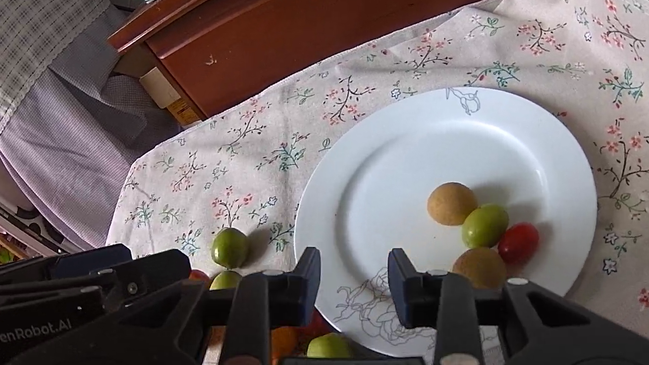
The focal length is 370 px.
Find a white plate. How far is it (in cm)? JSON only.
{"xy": [494, 142], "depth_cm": 25.0}
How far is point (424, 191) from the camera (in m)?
0.251
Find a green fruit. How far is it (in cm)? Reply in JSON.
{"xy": [485, 225], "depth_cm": 19.5}
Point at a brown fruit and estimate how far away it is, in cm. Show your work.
Location: (453, 200)
Endpoints: (435, 220), (466, 186)
Size in pixels = sqrt((466 - 435)^2 + (220 - 186)^2) = 46 px
Physical size: about 2.8 cm
Depth = focal length * physical size / size in pixels = 370 * 2.8 / 46 = 22.5 cm
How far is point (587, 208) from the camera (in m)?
0.183
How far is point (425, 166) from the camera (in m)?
0.264
